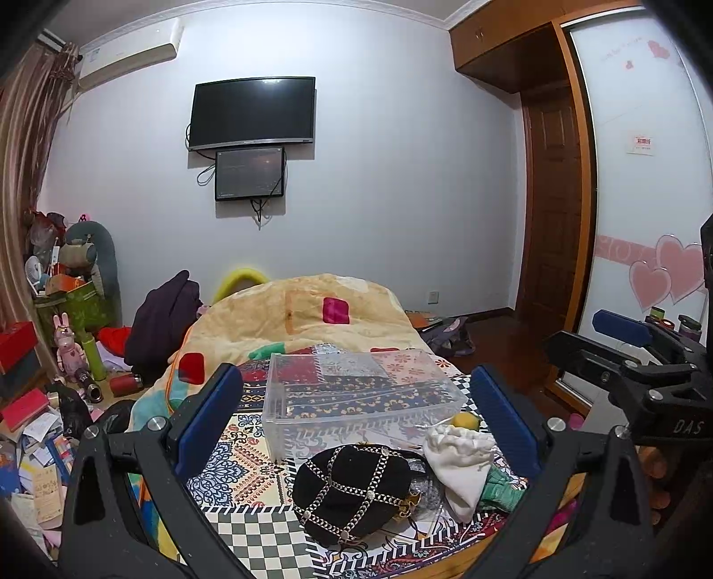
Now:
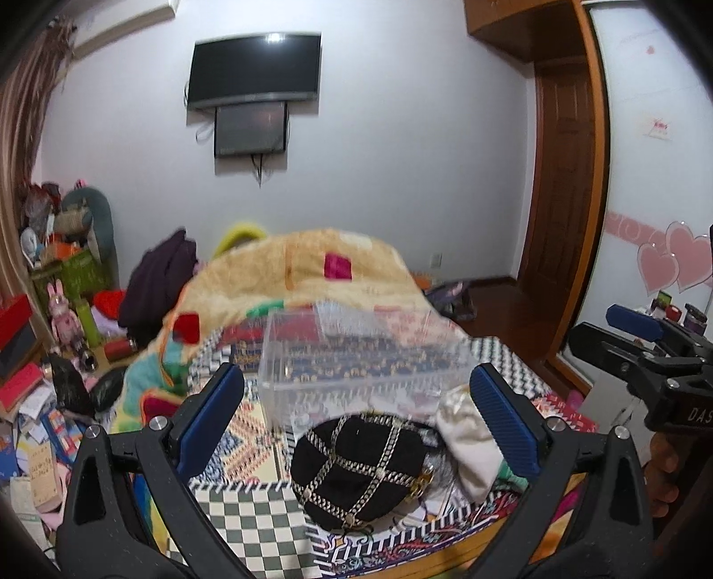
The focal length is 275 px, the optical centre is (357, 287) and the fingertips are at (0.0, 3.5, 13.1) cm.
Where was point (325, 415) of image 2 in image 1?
[323, 448]
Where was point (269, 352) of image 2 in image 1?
[271, 393]
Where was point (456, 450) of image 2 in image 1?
[441, 475]
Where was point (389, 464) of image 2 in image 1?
[378, 487]
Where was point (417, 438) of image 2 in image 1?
[405, 465]
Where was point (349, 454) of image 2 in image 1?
[343, 479]
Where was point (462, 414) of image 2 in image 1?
[445, 444]
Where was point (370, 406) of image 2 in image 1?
[365, 440]
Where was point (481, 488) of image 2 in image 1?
[466, 508]
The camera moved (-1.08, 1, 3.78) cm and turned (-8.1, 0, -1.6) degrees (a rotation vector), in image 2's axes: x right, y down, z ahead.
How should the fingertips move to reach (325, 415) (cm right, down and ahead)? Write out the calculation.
Same point in image 1: (323, 448)
Lens distortion: too large to triangulate
Estimated depth: about 28.1 cm
Right of the camera: about -3.6 cm
Down from the camera: about 14.3 cm
From the fingertips = (right, down, depth) - fingertips = (-3.6, 14.3, 28.1) - (0.0, 3.5, 13.1) = (-3.6, 10.8, 15.0) cm
Would closing now pinch that exact spot? no
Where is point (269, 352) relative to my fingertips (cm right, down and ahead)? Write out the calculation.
Same point in image 1: (271, 393)
Lens distortion: small
Without the rotation = (271, 393) rotated by (8.1, 0, 1.6) degrees = (272, 348)
Parallax in y = 348 - 352 = -4 px, too small to triangulate
Estimated depth: about 30.6 cm
Right of the camera: about -10.4 cm
Down from the camera: about 7.6 cm
From the fingertips = (right, down, depth) - fingertips = (-10.4, 7.6, 30.6) - (0.0, 3.5, 13.1) = (-10.4, 4.1, 17.5) cm
Would closing now pinch that exact spot? no
